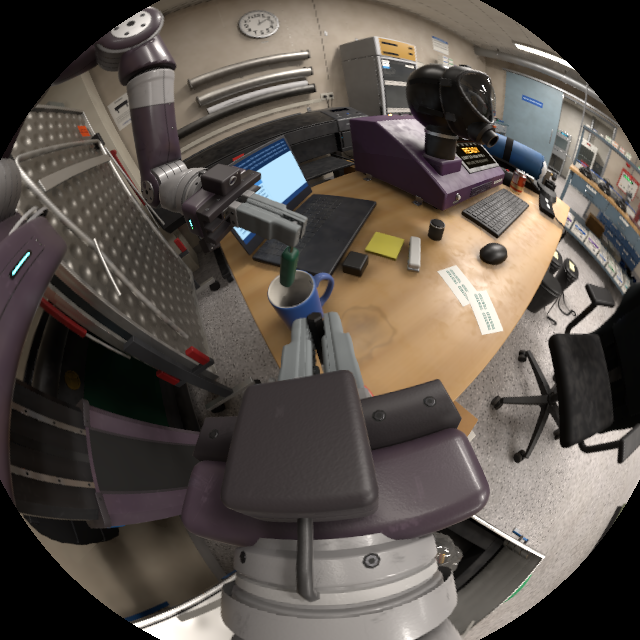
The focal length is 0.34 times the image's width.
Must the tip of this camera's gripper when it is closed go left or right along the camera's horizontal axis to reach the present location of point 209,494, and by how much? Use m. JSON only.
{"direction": "left", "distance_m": 0.034}

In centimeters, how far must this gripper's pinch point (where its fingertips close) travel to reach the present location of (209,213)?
16.1

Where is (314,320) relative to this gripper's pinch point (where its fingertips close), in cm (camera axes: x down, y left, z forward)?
(-0.8, 0.3, -1.7)

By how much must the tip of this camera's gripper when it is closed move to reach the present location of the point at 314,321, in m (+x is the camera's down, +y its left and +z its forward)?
(-0.007, 0.003, -0.017)

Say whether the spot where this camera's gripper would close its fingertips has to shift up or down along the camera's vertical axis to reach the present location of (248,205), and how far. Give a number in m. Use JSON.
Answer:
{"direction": "up", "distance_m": 0.133}

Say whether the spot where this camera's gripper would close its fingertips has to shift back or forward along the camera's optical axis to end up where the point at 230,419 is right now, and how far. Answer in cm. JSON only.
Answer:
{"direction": "back", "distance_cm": 8.5}

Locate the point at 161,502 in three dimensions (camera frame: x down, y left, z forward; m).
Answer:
(0.369, 0.321, 0.236)

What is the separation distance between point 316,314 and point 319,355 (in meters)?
0.034

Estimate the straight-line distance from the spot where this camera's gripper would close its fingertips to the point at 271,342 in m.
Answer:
0.265

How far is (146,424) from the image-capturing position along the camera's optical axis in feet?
1.184

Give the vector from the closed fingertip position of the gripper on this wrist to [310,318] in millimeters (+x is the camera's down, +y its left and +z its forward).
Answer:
(-9, 6, -15)

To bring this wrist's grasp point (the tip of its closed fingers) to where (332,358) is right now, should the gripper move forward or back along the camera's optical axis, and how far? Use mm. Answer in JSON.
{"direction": "back", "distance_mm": 50}

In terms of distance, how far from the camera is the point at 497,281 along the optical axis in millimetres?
377

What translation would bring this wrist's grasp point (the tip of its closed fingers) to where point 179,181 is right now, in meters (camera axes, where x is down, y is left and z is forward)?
(-0.178, 0.171, 0.027)

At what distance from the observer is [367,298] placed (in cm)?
41.5

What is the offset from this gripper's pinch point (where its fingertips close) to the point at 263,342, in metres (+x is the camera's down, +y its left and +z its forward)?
(0.127, 0.338, 1.100)

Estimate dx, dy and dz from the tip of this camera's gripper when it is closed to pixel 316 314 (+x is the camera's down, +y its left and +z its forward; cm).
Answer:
(-1.2, 0.2, -1.3)

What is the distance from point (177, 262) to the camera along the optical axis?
1.136 meters
